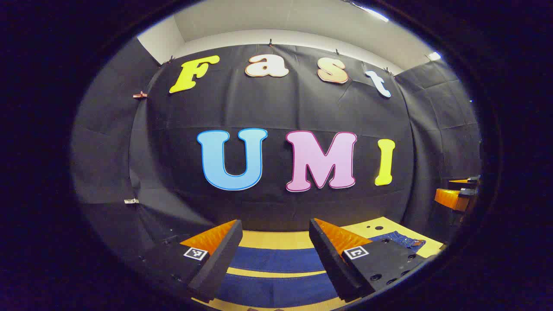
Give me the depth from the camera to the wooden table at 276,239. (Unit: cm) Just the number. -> 64.5
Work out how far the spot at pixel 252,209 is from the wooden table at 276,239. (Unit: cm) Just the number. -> 25.1
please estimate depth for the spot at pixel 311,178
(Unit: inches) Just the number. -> 24.6
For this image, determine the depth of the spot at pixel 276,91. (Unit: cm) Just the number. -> 64.6
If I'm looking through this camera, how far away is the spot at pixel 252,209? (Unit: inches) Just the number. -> 25.9
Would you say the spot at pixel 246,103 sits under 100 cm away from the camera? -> Yes
